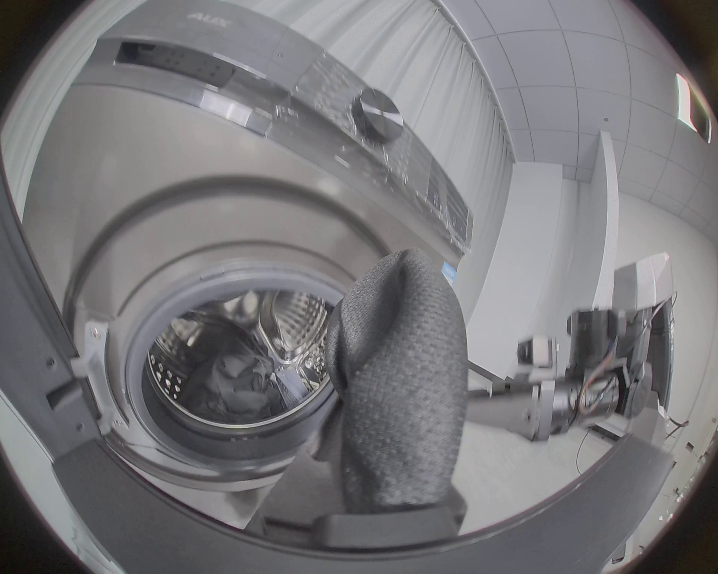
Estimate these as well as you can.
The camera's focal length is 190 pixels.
### distance the surface at 491,326 and the surface at 230,436
246.3 cm

### Given 90 cm, is the surface at 491,326 nearer the camera than that? True or false?
false

### How far is the surface at 463,219 from me, looking through this camera?
32.2 cm

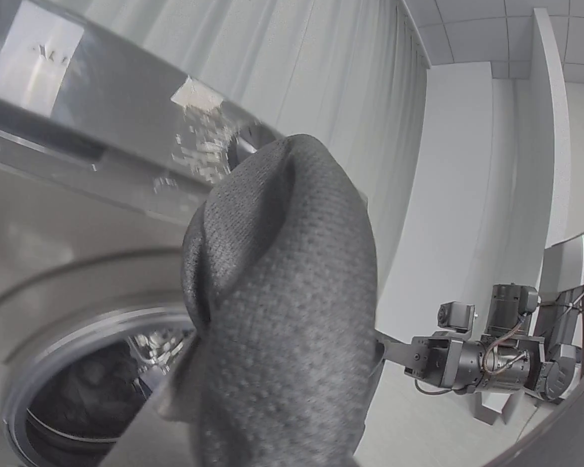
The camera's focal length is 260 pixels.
### distance the surface at 251,4 and the surface at 266,83
32.1 cm

### Given 240 cm, is the surface at 379,50 nearer the camera than that? True or false?
true

### How far is the surface at 251,4 from me, looking through this camera?
72.9 cm

